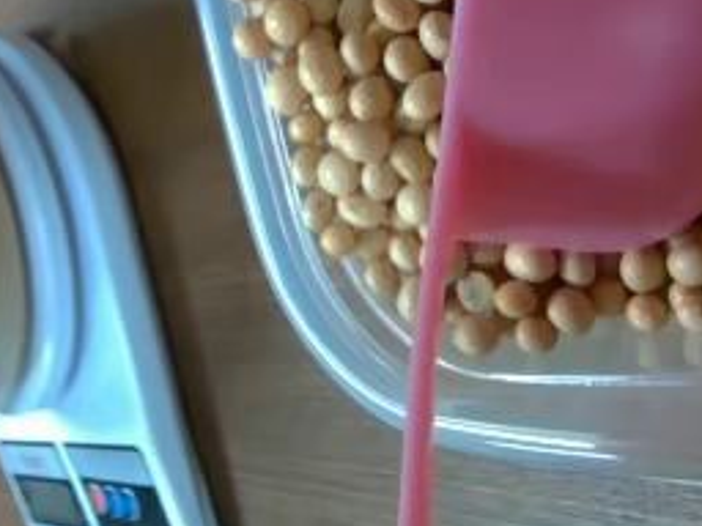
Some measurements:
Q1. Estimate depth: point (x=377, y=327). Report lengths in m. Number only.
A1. 0.131

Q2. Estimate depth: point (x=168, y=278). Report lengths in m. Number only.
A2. 0.312

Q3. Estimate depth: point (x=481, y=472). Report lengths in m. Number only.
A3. 0.219

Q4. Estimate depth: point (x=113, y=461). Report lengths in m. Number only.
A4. 0.328

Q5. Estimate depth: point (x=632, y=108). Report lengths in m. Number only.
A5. 0.091

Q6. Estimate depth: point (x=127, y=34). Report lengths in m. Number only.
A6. 0.303

